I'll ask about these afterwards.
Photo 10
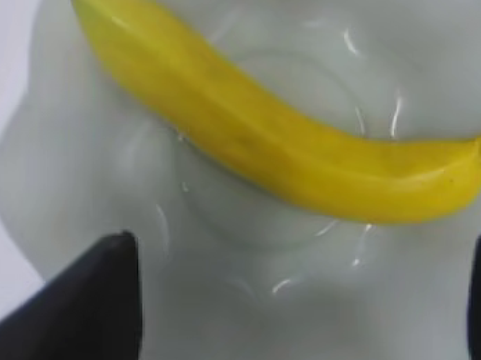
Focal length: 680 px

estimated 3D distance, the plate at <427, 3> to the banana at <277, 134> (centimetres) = 8.5
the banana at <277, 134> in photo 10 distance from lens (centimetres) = 28.3
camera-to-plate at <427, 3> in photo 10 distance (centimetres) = 27.7
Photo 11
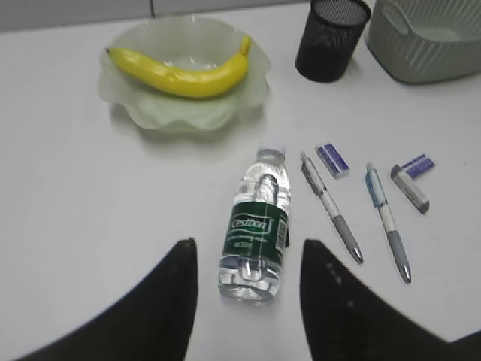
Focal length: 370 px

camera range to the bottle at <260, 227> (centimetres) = 34.6
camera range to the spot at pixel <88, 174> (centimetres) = 42.3
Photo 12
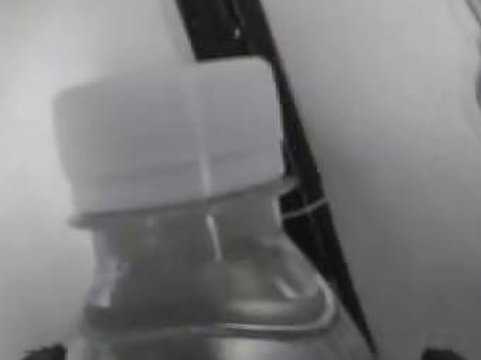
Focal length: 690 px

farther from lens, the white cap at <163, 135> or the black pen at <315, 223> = black pen
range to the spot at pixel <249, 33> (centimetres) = 12.4
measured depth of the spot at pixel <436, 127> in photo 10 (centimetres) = 30.6
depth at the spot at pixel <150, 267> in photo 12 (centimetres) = 10.5
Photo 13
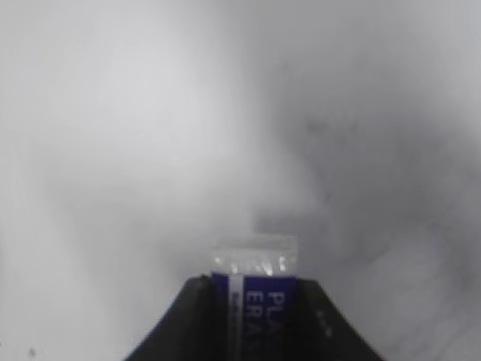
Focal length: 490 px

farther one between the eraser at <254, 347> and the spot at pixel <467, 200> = spot at pixel <467, 200>
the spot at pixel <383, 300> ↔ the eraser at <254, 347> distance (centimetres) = 5.3
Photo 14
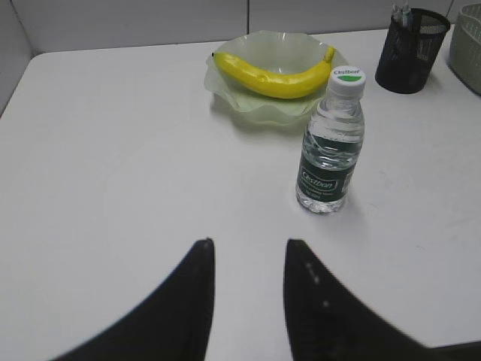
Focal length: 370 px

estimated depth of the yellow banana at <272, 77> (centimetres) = 55.1
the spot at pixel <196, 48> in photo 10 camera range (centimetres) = 26.7
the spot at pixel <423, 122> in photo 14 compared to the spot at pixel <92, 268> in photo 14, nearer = spot at pixel <92, 268> in photo 14
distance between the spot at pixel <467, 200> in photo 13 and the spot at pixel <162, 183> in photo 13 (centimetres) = 8.7
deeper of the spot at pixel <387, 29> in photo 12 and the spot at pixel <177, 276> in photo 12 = spot at pixel <387, 29> in photo 12
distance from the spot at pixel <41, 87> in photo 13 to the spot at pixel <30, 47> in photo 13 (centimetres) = 1.1
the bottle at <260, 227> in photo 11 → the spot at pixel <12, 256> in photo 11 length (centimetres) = 24.2
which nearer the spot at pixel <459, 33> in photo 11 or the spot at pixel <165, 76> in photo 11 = spot at pixel <165, 76> in photo 11
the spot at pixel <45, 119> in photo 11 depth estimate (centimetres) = 46.4
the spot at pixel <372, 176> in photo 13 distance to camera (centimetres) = 13.9
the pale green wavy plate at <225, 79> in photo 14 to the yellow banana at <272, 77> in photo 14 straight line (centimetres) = 7.3
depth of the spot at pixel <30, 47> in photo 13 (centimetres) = 13.6
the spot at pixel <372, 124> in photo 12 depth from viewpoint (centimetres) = 13.3
